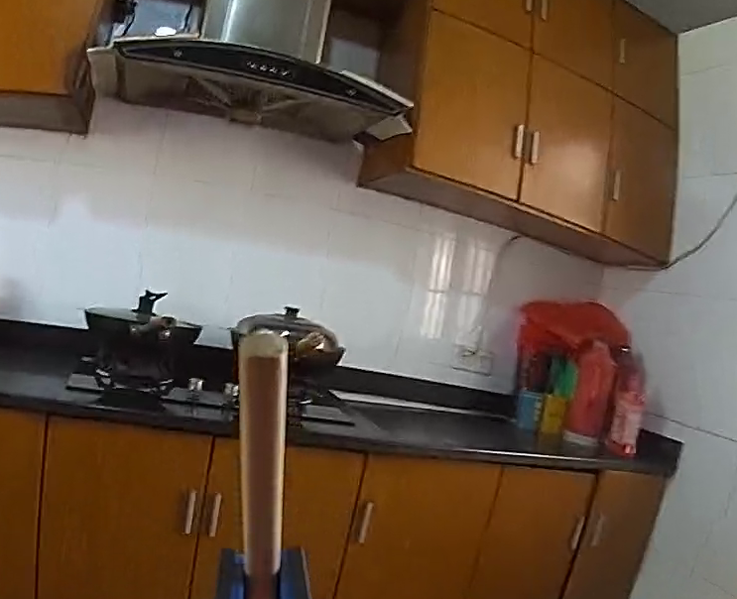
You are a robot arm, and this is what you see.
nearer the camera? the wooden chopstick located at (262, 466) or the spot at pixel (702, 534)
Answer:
The wooden chopstick located at (262, 466).
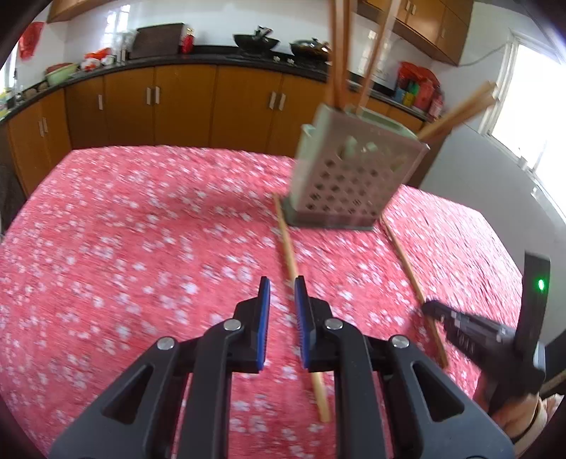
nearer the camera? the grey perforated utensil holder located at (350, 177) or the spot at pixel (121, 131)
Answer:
The grey perforated utensil holder located at (350, 177).
